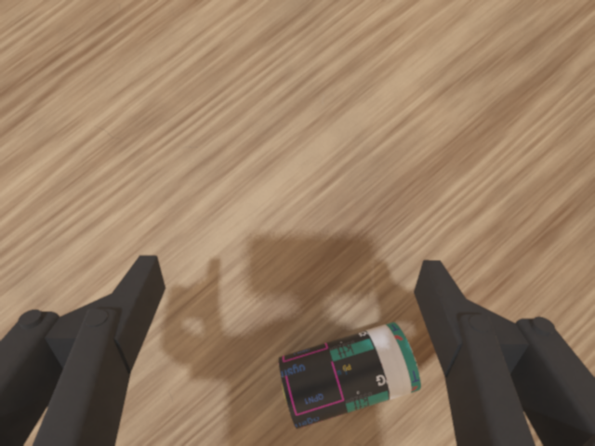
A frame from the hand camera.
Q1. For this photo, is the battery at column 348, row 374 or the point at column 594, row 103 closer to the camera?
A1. Going with the battery at column 348, row 374.

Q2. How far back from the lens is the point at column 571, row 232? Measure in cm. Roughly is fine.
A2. That's 21cm.

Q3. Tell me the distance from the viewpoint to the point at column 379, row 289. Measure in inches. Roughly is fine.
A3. The camera is 8in from the point at column 379, row 289.

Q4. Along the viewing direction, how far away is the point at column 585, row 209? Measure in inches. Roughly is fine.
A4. Maybe 8in.

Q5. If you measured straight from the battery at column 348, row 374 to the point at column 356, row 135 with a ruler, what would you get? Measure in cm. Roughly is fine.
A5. Around 13cm.

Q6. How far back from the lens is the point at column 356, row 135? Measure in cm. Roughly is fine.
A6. I'd estimate 21cm.

